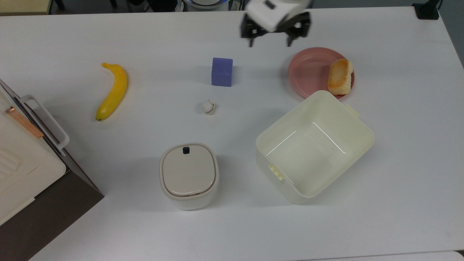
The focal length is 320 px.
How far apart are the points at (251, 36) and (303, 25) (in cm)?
11.6
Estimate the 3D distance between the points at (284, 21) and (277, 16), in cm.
7.0
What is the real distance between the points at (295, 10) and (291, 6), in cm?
2.2
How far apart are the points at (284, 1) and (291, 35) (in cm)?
16.1
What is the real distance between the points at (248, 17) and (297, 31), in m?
0.128
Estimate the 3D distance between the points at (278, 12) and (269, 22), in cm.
2.2
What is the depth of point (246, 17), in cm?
67.2
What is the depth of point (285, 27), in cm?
65.1
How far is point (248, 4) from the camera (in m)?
0.572
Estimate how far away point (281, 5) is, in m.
0.563
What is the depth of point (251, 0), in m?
0.572
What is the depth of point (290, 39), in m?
0.749
